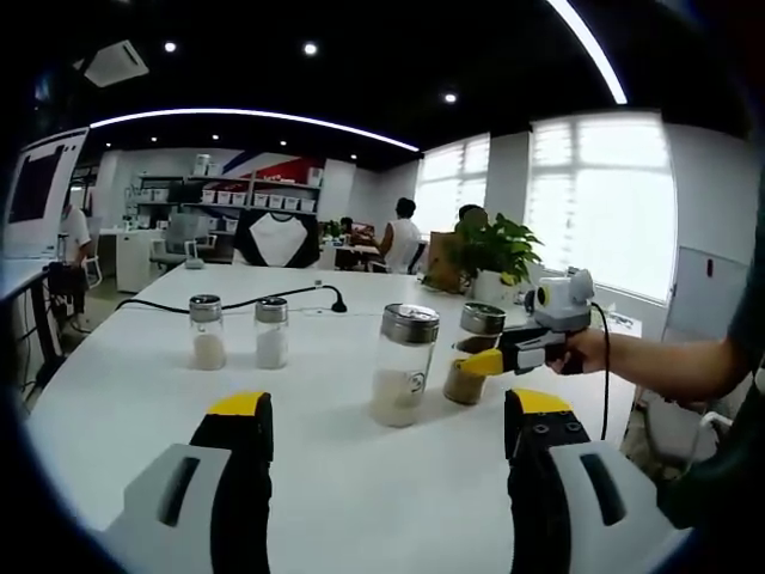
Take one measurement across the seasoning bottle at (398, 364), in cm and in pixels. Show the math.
Real size ≈ 4.8 cm
Endpoints: (376, 360), (427, 370)
Size in pixels = √((427 − 376)² + (370 − 360)²) = 52 px
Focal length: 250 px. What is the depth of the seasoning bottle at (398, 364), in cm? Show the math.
Distance from the camera = focal length × real size ÷ size in pixels = 250 × 4.8 ÷ 52 = 23.1 cm
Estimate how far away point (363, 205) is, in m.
5.418
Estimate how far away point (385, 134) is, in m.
3.497
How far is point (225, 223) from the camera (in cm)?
397.7
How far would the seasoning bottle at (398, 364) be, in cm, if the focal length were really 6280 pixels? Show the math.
Distance from the camera = focal length × real size ÷ size in pixels = 6280 × 4.8 ÷ 52 = 579.7 cm
